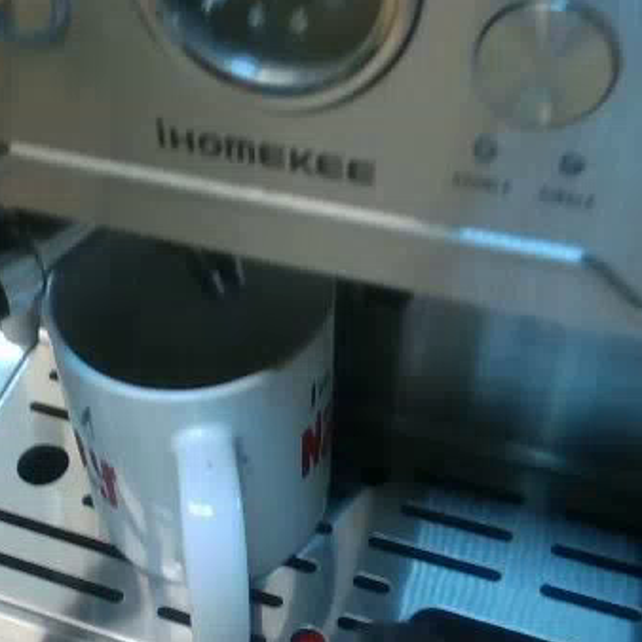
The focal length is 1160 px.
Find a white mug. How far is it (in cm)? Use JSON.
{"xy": [188, 428], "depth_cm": 30.5}
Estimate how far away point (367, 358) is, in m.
0.38
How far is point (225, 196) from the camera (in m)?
0.21
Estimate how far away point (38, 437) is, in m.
0.42
